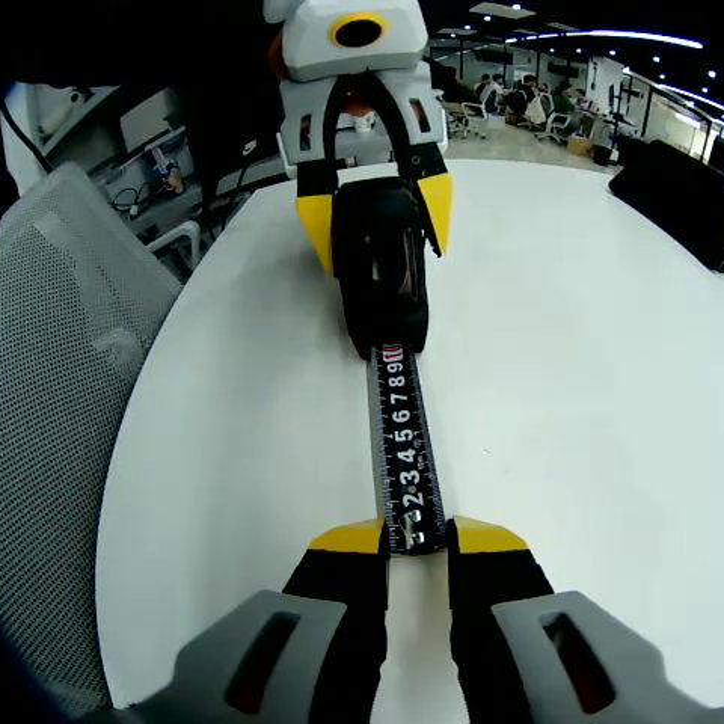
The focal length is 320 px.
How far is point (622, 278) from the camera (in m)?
0.224
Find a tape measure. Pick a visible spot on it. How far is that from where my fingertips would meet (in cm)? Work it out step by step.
Where the fingertips would meet: pixel (418, 517), depth ≈ 12.5 cm
Tape measure: pixel (408, 489), depth ≈ 12.8 cm
Ahead = object depth − fingertip depth = 12.8 − 12.5 = 0.3 cm
Right of the fingertips ≈ -0.4 cm
Down from the fingertips ≈ -1.2 cm
Distance = √(ahead² + right² + down²) = √(0.3² + (-0.4)² + (-1.2)²) = 1.3 cm
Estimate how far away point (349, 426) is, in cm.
15.4
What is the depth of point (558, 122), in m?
3.247
